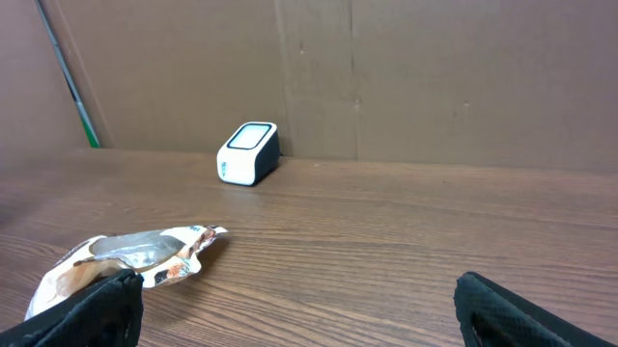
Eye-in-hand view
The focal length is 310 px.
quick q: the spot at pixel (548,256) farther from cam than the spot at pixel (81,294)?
Yep
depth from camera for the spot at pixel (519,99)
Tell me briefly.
It's 50.4 centimeters away.
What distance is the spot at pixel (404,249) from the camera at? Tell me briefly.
It's roughly 38.8 centimeters from the lens.
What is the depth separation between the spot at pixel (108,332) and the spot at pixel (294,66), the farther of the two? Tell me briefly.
The spot at pixel (294,66) is 53.9 centimeters farther back.
